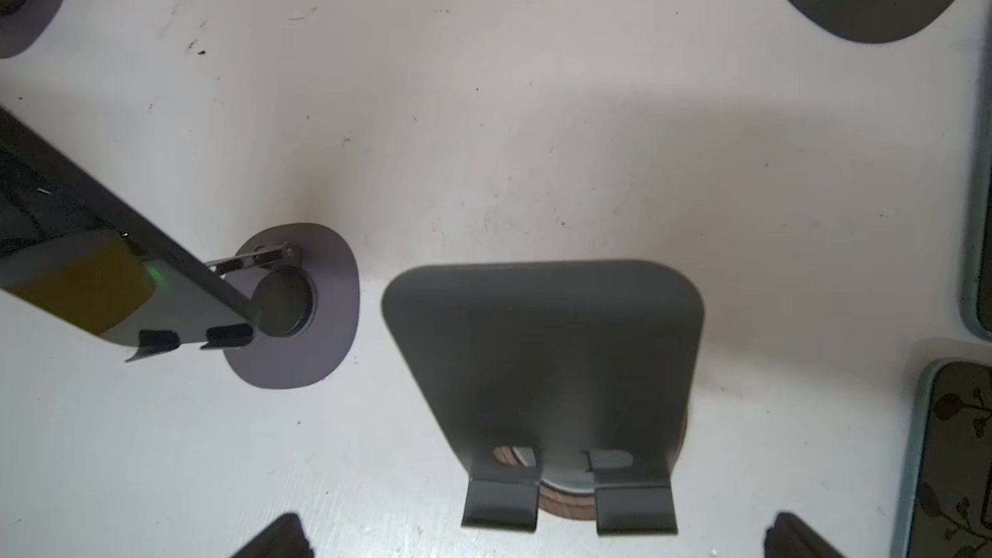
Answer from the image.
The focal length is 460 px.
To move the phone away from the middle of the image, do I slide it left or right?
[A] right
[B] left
B
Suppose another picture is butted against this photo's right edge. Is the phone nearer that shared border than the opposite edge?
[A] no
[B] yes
A
